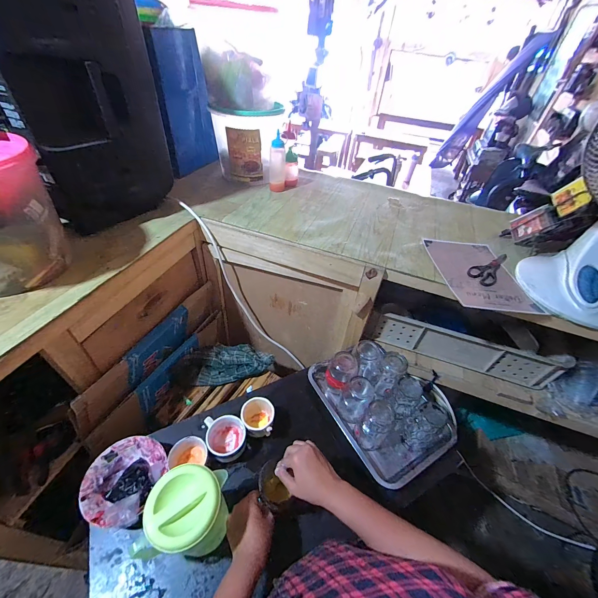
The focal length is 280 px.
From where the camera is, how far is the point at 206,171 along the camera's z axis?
1121 mm

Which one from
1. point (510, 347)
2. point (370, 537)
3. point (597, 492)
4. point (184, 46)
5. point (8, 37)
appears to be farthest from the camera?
point (597, 492)

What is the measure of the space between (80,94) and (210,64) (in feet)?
1.343

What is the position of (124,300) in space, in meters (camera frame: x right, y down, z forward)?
(-0.430, 0.003, 0.687)

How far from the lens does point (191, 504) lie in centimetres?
42.9

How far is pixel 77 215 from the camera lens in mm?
688

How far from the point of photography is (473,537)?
124.8 centimetres

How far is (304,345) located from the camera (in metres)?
1.085

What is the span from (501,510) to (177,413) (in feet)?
4.755

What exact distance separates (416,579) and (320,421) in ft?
1.564

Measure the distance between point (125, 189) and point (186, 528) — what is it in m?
0.766

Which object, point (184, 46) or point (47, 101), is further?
point (184, 46)

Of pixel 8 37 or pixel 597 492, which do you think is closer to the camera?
pixel 8 37

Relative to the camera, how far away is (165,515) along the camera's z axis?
42.0 centimetres

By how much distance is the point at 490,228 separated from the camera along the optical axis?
940mm

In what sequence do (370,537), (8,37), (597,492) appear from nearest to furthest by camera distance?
(370,537) < (8,37) < (597,492)

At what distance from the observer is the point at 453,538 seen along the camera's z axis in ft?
4.138

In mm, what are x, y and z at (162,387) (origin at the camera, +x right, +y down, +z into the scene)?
(-420, 273, 857)

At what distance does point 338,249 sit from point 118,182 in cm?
60.0

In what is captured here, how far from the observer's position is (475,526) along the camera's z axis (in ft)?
4.114

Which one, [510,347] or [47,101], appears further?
[510,347]

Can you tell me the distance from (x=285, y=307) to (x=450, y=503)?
122.6 centimetres

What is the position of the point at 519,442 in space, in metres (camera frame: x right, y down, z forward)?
(1.078, 0.704, 1.364)
